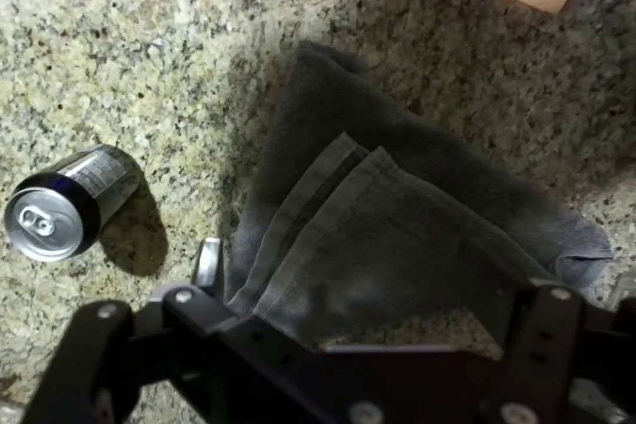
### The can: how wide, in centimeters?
For the can, the width is 5.7 cm.

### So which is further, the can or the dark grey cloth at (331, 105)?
When the can and the dark grey cloth at (331, 105) are compared by camera distance, the farther is the dark grey cloth.

